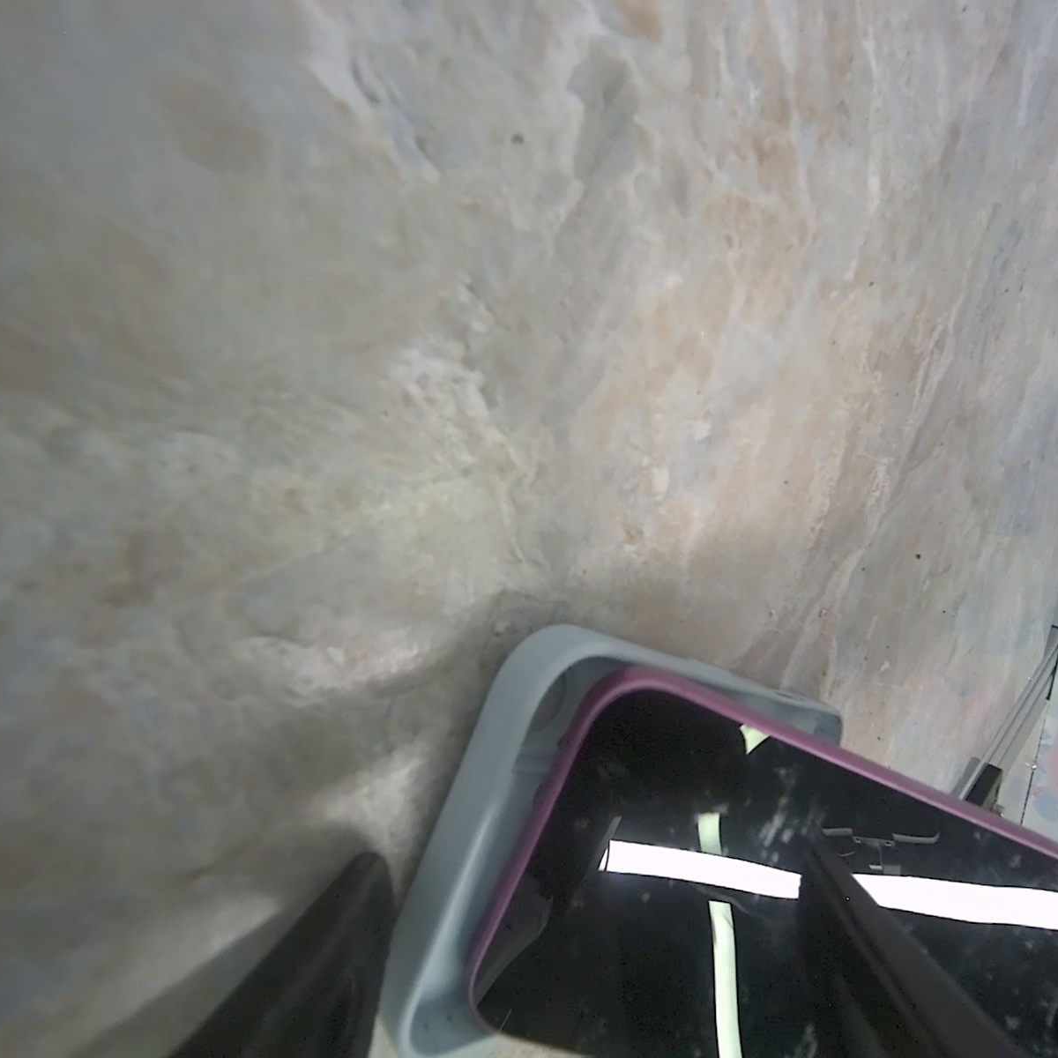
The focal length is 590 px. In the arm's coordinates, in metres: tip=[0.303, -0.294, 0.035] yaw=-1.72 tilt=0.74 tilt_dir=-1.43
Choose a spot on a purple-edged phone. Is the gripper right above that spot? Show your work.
Purple-edged phone: at (636, 953)
Spot straight below the gripper: (564, 860)
Offset right in the image ≈ 0.010 m
Offset up in the image ≈ -0.020 m
Image right, in the arm's axes = (cos(yaw), sin(yaw)) = (cos(-1.72), sin(-1.72)) = (-0.149, -0.989)
Image up, in the arm's axes = (-sin(yaw), cos(yaw)) = (0.989, -0.149)
Move = offset right * image right + offset up * image up = 0.010 * (-0.149, -0.989) + (-0.020) * (0.989, -0.149) = (-0.021, -0.007) m
New position = tip + move = (0.303, -0.294) + (-0.021, -0.007) = (0.282, -0.301) m
Length of the move = sqrt((-0.021)^2 + (-0.007)^2) = 0.022 m
Lined up (within 0.02 m)? 0.022 >= 0.02, so no
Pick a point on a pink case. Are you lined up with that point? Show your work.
Pink case: at (753, 718)
Spot straight below the gripper: (564, 860)
Offset right in the image ≈ 0.033 m
Offset up in the image ≈ 0.017 m
Image right, in the arm's axes = (cos(yaw), sin(yaw)) = (cos(-1.72), sin(-1.72)) = (-0.149, -0.989)
Image up, in the arm's axes = (-sin(yaw), cos(yaw)) = (0.989, -0.149)
Move = offset right * image right + offset up * image up = 0.033 * (-0.149, -0.989) + 0.017 * (0.989, -0.149) = (0.012, -0.035) m
New position = tip + move = (0.303, -0.294) + (0.012, -0.035) = (0.315, -0.329) m
Length of the move = sqrt(0.012^2 + (-0.035)^2) = 0.037 m
Lined up (within 0.02 m)? 0.037 >= 0.02, so no
